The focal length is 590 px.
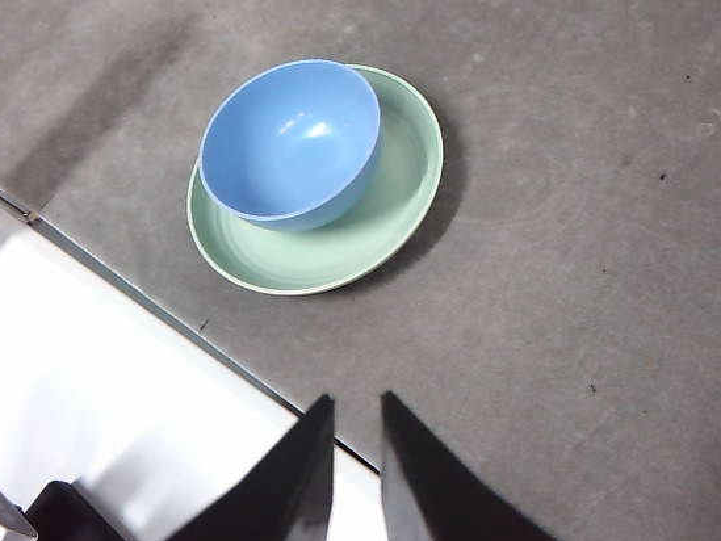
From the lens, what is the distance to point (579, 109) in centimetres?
41.9

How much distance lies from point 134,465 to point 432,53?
0.381m

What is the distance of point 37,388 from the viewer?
44.6 cm

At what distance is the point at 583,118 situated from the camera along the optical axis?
0.416 m

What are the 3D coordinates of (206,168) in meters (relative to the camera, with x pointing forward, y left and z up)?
(0.418, 0.109, 0.072)

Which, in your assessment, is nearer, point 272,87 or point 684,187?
point 684,187

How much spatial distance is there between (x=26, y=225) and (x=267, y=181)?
0.776ft

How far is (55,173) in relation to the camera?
54.2 centimetres

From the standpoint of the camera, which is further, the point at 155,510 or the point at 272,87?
the point at 272,87

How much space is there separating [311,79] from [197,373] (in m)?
0.228

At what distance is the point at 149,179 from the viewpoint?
0.509 m

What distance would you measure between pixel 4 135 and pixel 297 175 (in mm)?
335

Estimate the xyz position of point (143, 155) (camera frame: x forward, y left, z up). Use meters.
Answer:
(0.522, 0.191, 0.102)

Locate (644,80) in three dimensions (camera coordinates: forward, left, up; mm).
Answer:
(416, -197, 132)

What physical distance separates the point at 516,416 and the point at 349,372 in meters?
0.107

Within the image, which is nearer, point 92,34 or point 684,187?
point 684,187

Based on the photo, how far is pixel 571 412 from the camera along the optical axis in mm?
340

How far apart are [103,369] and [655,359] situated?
1.221 feet

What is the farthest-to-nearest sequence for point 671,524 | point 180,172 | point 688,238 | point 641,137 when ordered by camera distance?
point 180,172 > point 641,137 > point 688,238 > point 671,524

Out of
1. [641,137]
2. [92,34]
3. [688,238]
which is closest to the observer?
[688,238]

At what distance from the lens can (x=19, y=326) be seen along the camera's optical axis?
0.477 metres

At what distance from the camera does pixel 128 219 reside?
1.624 feet

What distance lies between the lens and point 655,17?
43.6cm
